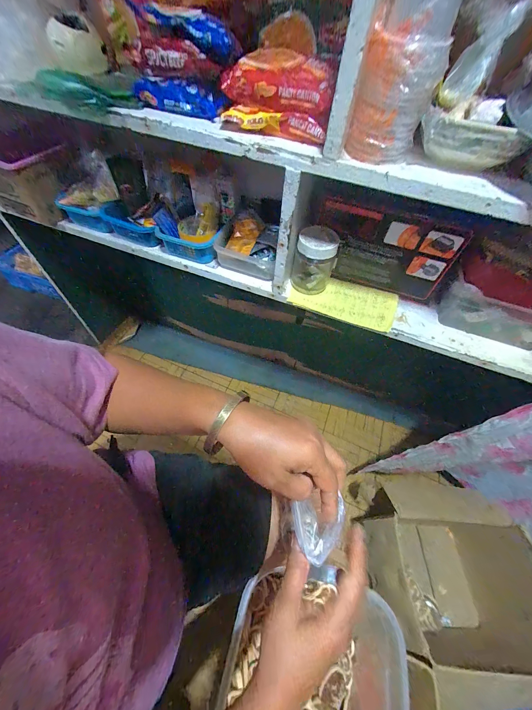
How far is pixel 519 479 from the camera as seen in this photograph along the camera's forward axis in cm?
68.5

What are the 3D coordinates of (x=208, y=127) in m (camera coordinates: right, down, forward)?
(-0.079, -0.313, 0.358)

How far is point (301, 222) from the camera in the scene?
0.437 meters

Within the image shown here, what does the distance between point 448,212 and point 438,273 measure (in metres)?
0.104

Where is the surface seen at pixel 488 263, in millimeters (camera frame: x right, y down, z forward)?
(353, -146, 413)

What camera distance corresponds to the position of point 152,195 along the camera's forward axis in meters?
0.612

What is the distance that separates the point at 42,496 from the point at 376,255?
0.541 m

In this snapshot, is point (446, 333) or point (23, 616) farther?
point (446, 333)

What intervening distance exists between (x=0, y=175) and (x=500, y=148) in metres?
0.839

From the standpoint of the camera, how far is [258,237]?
52.5 cm

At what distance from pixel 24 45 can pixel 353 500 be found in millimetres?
1312

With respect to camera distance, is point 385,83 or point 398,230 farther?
point 398,230

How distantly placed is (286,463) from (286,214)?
34.0 centimetres

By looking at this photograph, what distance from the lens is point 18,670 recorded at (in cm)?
15.2

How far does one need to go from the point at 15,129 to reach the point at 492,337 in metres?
0.976

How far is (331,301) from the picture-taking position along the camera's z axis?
19.98 inches

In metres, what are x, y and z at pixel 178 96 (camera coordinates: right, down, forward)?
(-0.114, -0.338, 0.340)

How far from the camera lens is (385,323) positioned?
0.476 metres

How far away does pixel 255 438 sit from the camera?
0.729ft

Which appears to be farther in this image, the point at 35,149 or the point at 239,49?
the point at 35,149

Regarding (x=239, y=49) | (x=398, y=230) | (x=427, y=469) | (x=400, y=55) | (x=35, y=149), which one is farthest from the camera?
(x=427, y=469)

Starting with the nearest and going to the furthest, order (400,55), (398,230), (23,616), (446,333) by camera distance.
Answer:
1. (23,616)
2. (400,55)
3. (398,230)
4. (446,333)

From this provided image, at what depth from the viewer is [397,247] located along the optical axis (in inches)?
17.87
